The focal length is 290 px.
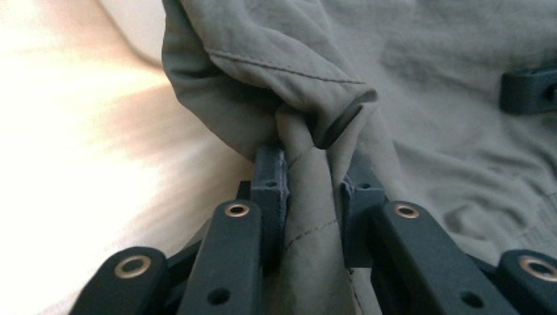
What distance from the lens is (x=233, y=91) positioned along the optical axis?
98mm

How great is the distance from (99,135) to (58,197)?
0.04 m

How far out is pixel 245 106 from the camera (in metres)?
0.10

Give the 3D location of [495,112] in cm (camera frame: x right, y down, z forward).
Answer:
(12.9, -2.7, 16.8)

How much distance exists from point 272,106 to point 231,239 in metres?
0.05

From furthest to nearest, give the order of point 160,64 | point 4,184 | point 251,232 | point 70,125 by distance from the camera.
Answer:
point 160,64 > point 70,125 > point 4,184 > point 251,232

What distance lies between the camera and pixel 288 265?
73mm

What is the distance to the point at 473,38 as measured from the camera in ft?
0.53

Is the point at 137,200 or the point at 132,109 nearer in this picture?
the point at 137,200

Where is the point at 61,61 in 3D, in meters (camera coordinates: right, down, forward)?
(-0.135, -0.060, 0.176)

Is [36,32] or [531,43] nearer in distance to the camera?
[531,43]

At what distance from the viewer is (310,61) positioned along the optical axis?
9.0 cm

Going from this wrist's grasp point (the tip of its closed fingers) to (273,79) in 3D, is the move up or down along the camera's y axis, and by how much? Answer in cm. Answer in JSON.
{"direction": "up", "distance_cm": 3.1}

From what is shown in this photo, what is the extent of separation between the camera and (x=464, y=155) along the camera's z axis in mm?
164

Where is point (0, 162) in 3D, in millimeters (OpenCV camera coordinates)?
(-131, 2, 134)

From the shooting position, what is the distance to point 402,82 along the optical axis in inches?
6.43

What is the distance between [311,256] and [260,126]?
4.9 cm

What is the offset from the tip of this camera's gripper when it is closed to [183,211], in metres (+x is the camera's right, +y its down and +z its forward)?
(-0.057, 0.020, 0.028)

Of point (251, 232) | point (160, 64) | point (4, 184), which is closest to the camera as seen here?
point (251, 232)

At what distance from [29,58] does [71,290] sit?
5.69 inches

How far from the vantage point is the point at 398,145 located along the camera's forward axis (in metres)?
0.15

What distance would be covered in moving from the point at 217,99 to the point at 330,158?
0.142 feet

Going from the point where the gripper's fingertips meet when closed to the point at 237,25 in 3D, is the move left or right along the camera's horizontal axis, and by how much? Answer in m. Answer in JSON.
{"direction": "left", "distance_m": 0.022}

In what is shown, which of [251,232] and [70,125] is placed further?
[70,125]

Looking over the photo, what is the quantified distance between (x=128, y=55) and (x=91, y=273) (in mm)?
141

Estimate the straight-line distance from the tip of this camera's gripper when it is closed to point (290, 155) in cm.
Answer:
2.4

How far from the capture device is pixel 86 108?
162 mm
